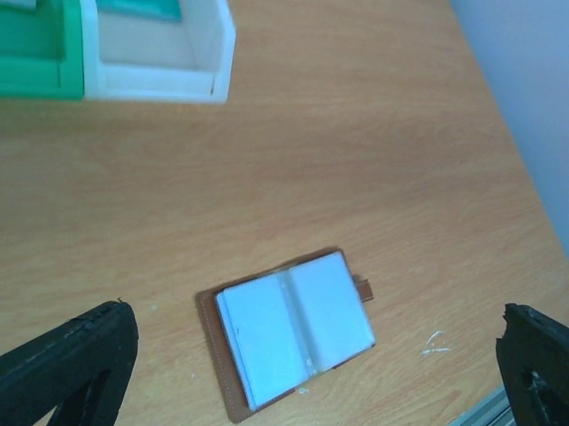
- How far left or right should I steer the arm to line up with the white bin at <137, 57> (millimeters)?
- I'd say 176 mm left.
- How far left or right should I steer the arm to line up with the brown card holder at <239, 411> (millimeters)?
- I'd say 61 mm left.
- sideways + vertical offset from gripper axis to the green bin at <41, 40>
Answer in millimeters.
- The gripper should go 238 mm left and 43 mm up.
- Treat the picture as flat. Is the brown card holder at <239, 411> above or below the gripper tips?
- The brown card holder at <239, 411> appears below the gripper tips in the picture.
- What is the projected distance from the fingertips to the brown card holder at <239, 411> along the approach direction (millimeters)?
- Close to 123 mm.
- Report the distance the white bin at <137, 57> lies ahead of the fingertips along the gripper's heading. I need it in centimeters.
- 31.4 cm or so.
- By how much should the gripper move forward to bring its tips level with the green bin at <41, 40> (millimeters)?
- 276 mm ahead.
